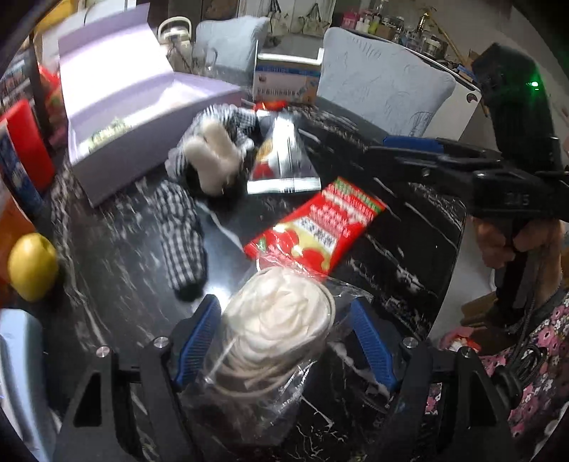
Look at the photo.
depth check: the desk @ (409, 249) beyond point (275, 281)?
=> Yes.
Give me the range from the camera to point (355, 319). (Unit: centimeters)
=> About 10.1 centimeters.
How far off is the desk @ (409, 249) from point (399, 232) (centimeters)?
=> About 2.0 centimeters.
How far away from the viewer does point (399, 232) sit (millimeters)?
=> About 198 millimeters.
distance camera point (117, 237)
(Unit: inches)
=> About 6.0 inches.
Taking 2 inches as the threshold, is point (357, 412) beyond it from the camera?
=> Yes.
